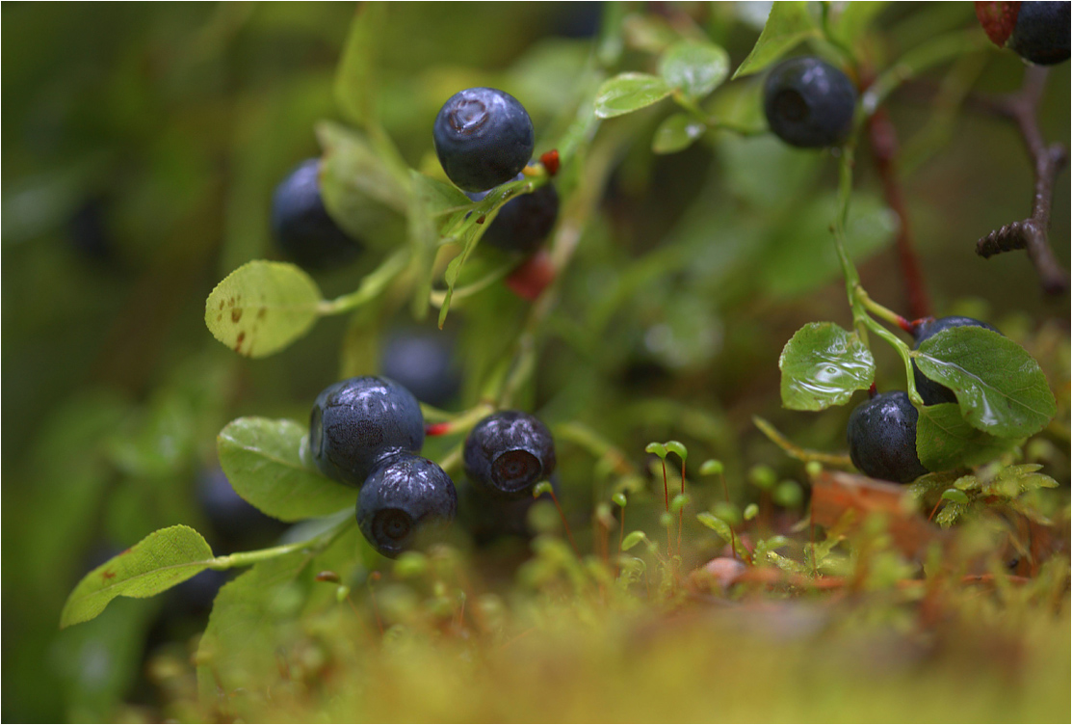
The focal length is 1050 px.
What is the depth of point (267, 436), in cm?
8.2
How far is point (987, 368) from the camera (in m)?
0.072
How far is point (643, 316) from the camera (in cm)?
11.7
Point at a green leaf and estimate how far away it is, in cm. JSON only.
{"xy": [139, 572], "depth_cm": 7.8}
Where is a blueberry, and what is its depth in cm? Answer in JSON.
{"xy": [362, 427], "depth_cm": 7.6}
